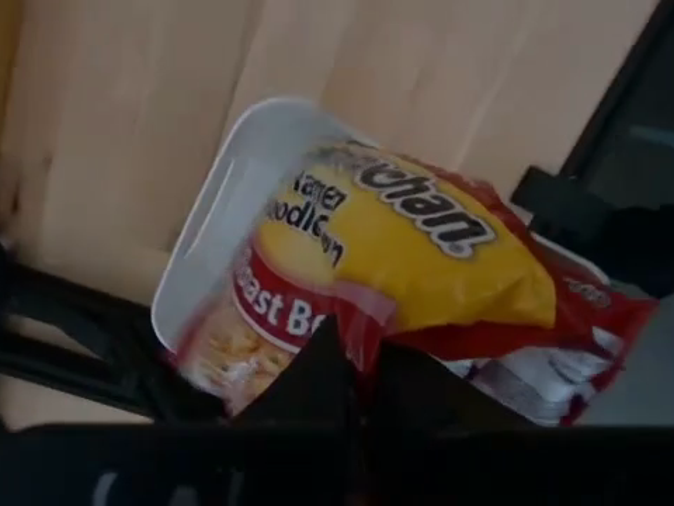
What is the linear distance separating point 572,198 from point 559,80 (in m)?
0.075

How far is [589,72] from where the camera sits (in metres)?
0.279

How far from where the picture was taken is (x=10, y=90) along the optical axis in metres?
0.254

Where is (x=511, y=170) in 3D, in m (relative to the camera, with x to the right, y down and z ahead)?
(0.112, -0.053, 0.298)

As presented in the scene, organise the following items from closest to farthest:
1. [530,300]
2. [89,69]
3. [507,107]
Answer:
1. [530,300]
2. [89,69]
3. [507,107]

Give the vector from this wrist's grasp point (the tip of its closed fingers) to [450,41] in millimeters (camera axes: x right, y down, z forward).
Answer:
(60, -142, 155)

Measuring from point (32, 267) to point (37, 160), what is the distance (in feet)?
0.243

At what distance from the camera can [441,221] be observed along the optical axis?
0.321ft

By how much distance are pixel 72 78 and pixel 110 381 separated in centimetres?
20.3

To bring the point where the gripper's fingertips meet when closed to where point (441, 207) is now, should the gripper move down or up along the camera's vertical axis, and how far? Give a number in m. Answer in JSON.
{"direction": "up", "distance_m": 0.030}

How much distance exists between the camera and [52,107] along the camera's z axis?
258 millimetres

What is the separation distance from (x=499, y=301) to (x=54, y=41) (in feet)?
0.908

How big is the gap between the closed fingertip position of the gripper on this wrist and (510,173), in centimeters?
22.9

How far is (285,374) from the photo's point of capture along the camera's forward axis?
7.2 centimetres

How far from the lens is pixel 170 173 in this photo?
0.916 feet

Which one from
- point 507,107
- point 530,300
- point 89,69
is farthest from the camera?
point 507,107

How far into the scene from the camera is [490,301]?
8.7 cm

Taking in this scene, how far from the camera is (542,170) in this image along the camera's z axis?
296 millimetres

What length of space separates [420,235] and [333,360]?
0.033 meters

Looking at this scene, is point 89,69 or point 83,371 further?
point 83,371

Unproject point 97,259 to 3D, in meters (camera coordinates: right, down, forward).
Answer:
(-0.161, 0.004, 0.296)

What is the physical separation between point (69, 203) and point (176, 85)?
4.06 inches

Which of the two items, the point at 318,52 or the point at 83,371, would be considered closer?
the point at 318,52

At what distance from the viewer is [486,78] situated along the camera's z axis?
27.5 cm

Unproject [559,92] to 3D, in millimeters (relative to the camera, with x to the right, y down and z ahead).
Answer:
(135, -97, 282)

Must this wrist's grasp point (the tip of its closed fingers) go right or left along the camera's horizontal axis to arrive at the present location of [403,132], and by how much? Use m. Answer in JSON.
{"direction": "right", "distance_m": 0.036}

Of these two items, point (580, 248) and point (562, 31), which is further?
point (580, 248)
